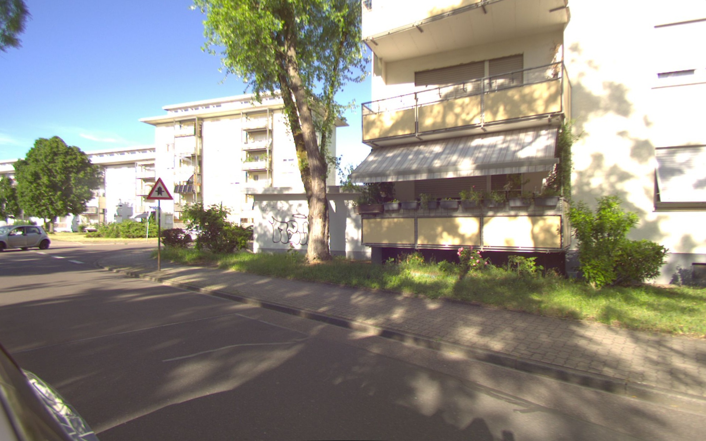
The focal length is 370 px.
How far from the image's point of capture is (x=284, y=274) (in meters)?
10.0

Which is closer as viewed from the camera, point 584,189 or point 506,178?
point 584,189

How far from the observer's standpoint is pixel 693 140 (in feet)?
26.3

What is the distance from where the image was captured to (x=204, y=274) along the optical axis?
35.9 feet

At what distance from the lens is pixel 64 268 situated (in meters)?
13.5

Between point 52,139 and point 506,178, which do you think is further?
point 52,139

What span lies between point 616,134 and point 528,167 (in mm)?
3191

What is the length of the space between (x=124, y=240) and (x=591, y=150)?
109ft

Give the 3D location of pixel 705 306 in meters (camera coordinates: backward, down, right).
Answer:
(-5.54, 1.28, 5.41)

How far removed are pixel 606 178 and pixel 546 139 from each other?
2312 millimetres

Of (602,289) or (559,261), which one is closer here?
(602,289)

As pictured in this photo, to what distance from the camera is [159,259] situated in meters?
15.5

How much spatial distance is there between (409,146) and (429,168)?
1.55m

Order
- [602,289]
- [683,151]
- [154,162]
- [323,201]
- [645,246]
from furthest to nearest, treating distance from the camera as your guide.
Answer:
[154,162] > [323,201] > [683,151] > [645,246] > [602,289]

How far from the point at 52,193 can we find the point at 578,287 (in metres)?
52.0

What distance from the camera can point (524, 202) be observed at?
7.68 metres

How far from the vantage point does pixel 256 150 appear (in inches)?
2002

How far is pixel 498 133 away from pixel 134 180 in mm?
68154

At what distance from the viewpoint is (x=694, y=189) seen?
25.3 ft

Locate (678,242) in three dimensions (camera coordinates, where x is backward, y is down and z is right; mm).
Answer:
(-8052, 503, 7277)

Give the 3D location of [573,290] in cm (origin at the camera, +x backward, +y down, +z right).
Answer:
(-646, 122, 397)

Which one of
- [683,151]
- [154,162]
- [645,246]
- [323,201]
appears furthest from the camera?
[154,162]

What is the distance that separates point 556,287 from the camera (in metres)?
6.75
